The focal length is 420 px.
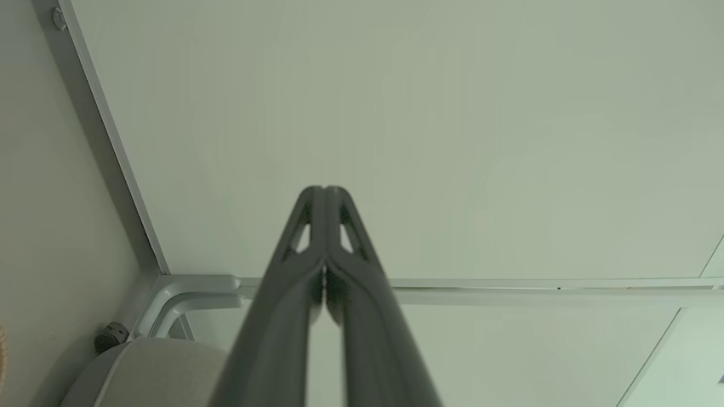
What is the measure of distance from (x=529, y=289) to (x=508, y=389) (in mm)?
377

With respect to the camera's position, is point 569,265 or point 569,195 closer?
point 569,195

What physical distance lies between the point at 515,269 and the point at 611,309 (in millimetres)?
245

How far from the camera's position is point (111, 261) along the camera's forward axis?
807mm

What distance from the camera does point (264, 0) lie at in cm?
56.3

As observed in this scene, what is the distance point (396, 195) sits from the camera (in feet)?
2.574

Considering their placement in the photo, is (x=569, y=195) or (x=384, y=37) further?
(x=569, y=195)

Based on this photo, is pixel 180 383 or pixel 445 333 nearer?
pixel 180 383

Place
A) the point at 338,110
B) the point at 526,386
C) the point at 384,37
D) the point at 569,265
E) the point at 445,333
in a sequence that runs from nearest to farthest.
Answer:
the point at 384,37
the point at 338,110
the point at 569,265
the point at 445,333
the point at 526,386

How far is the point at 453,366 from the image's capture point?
3.616ft

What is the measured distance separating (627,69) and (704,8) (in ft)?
0.379

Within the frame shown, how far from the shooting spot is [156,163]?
0.728 m

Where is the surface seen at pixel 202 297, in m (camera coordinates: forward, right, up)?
(0.950, -0.372, -0.221)

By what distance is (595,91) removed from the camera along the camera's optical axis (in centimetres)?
65.3

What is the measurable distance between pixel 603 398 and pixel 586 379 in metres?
0.120

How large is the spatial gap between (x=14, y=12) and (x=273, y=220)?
21.48 inches

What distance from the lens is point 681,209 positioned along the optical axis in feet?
2.634

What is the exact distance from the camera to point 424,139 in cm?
70.9

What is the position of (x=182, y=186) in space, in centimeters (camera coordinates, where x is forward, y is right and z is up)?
(76.4, -34.2, 3.2)

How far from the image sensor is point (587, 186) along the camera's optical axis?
76.8cm

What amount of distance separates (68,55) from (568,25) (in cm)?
80.4

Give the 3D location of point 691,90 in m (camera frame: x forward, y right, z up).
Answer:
(0.654, 0.492, 0.170)

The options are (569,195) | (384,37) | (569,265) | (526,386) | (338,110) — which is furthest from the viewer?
(526,386)
